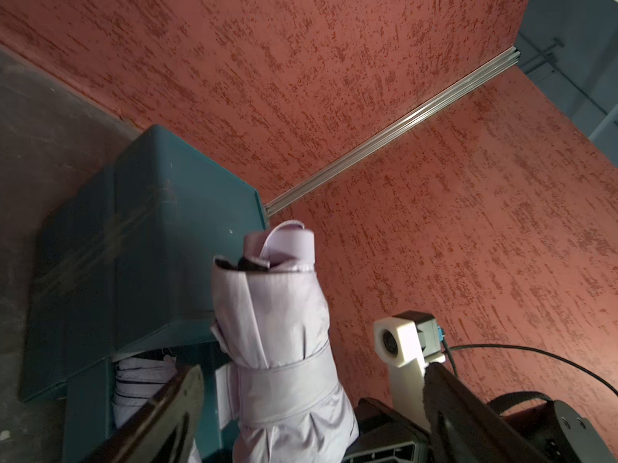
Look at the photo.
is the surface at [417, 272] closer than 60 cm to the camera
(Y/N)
N.

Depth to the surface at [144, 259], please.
22.6 cm.

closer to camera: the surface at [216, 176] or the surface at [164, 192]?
The surface at [164, 192].

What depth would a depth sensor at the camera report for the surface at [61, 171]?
39.6 cm.

